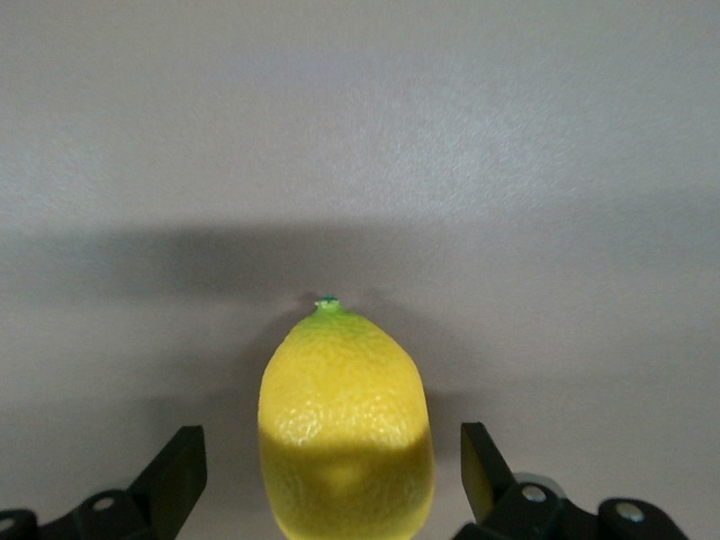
[INFO] direct distance the point at (667,284)–the lemon located at (347,422): 0.14 m
[INFO] the lemon located at (347,422) observed depth: 0.13 m
[INFO] the point at (279,316) distance to camera: 0.18 m
[INFO] the point at (444,495) depth (from camera): 0.19 m
[INFO] sensor-to-point at (667,284) distance: 0.18 m
[INFO] distance camera to the point at (476,408): 0.18 m
[INFO] the point at (505,333) depth: 0.18 m
[INFO] range the point at (476,408) to the point at (505,333): 0.03 m
